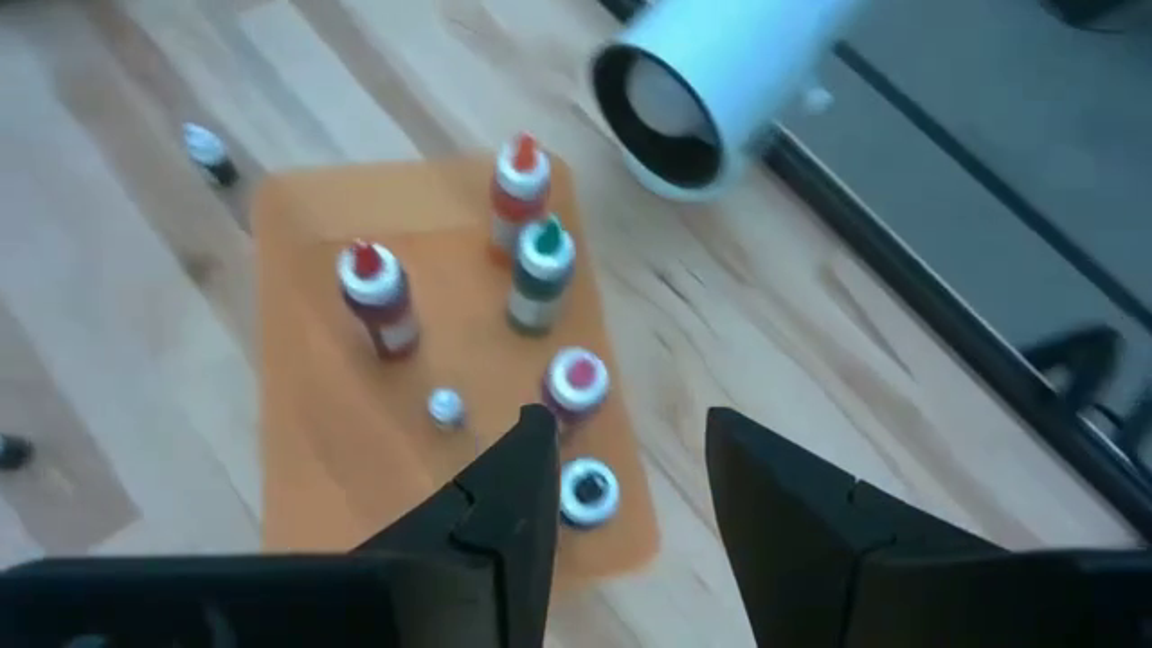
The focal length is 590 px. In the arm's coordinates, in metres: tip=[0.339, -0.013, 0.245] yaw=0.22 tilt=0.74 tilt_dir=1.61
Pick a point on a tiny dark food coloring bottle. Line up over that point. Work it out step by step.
Tiny dark food coloring bottle: pixel (589, 486)
Spot straight below the gripper: (525, 517)
Error right in the picture: about 0.021 m
Error up in the picture: about 0.009 m
Picture right, in the arm's axes = (cos(yaw), sin(yaw)) = (cos(0.22), sin(0.22)) = (0.976, 0.218)
Picture up, in the arm's axes = (-sin(yaw), cos(yaw)) = (-0.218, 0.976)
Move = error right * picture right + error up * picture up = 0.021 * (0.976, 0.218) + 0.009 * (-0.218, 0.976) = (0.019, 0.013) m
Target = tip + move = (0.339, -0.013) + (0.019, 0.013) = (0.358, 0.000) m
Length of the move = sqrt(0.019^2 + 0.013^2) = 0.023 m
Already lined up (within 0.02 m)? 0.023 >= 0.02, so no
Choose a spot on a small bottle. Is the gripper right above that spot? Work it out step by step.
Small bottle: pixel (373, 278)
Spot straight below the gripper: (525, 517)
Error right in the picture: about -0.087 m
Error up in the picture: about 0.106 m
Picture right, in the arm's axes = (cos(yaw), sin(yaw)) = (cos(0.22), sin(0.22)) = (0.976, 0.218)
Picture up, in the arm's axes = (-sin(yaw), cos(yaw)) = (-0.218, 0.976)
Move = error right * picture right + error up * picture up = -0.087 * (0.976, 0.218) + 0.106 * (-0.218, 0.976) = (-0.108, 0.084) m
Target = tip + move = (0.339, -0.013) + (-0.108, 0.084) = (0.231, 0.071) m
Length of the move = sqrt((-0.108)^2 + 0.084^2) = 0.137 m
Lined up (within 0.02 m)? 0.137 >= 0.02, so no
